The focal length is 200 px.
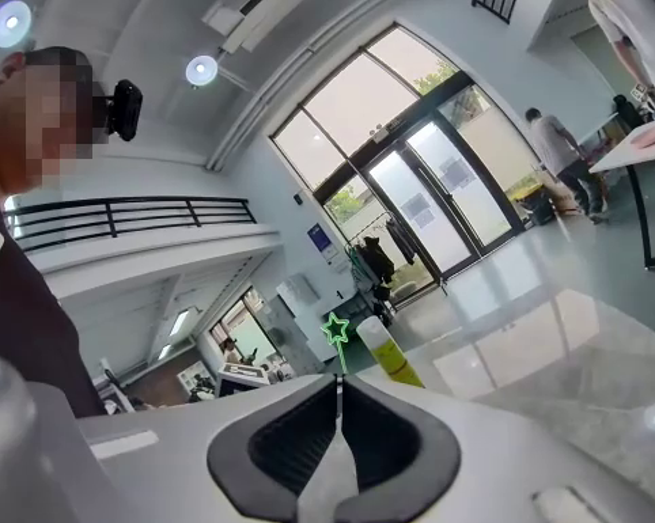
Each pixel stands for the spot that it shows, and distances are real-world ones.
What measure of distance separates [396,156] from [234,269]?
3.794 meters

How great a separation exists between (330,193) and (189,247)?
2.438 m

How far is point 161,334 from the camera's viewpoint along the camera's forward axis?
11.148 ft

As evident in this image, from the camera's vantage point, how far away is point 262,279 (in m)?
4.313

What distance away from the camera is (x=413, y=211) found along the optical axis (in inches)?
122.81

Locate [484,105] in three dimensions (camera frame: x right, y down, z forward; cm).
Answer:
(242.6, -253.9, 229.2)

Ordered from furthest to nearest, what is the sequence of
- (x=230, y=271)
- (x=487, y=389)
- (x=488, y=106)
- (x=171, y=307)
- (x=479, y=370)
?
1. (x=230, y=271)
2. (x=171, y=307)
3. (x=488, y=106)
4. (x=479, y=370)
5. (x=487, y=389)

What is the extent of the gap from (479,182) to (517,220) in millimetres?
841

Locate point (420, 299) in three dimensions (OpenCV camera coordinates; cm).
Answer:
(155.0, 62.7, 317.4)

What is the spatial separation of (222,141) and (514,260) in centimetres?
522.4

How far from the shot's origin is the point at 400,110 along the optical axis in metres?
2.881

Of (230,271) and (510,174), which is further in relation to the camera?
(230,271)

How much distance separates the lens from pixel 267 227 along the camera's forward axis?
373.8 cm

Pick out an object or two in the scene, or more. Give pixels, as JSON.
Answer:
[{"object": "star stick", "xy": [334, 330]}]

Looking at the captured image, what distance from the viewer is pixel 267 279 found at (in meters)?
4.263

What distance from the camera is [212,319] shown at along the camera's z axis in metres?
5.315

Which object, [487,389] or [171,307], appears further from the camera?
[171,307]

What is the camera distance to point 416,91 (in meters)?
2.676
